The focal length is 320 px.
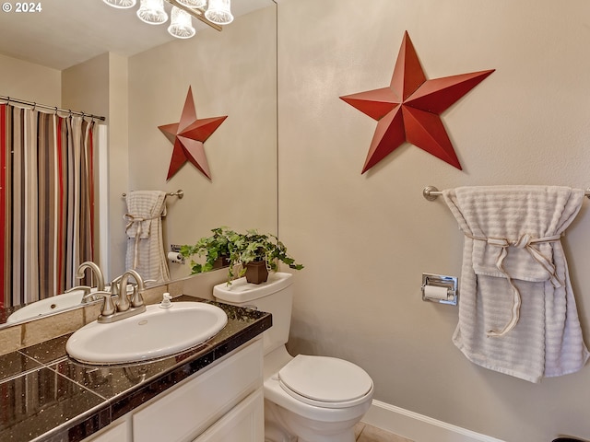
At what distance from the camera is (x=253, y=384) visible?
1.19m

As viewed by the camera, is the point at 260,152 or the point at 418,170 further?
the point at 260,152

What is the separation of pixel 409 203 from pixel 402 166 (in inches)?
7.9

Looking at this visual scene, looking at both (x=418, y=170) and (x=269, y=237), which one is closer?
(x=418, y=170)

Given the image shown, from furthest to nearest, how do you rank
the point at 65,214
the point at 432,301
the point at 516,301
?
the point at 432,301, the point at 516,301, the point at 65,214

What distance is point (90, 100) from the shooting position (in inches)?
47.4

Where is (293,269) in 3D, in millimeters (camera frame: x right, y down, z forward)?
(-9, 307, 2029)

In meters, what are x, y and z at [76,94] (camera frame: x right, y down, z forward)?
(-0.78, -0.45, 1.15)

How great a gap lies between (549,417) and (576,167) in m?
1.10

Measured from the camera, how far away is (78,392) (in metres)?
0.76

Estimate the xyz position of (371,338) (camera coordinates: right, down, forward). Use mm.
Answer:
(433, 661, 1798)

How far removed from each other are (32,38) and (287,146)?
1.27 meters

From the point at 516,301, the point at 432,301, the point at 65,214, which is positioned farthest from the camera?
the point at 432,301

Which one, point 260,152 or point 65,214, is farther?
point 260,152

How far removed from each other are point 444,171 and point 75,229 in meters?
1.61

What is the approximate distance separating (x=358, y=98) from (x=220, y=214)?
39.4 inches

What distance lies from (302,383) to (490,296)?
93cm

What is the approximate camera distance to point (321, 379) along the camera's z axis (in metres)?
1.47

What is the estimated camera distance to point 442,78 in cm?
154

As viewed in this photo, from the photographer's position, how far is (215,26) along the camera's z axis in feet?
5.55

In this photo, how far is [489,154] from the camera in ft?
4.83

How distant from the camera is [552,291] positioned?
4.33 feet

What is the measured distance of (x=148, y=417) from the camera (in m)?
0.82
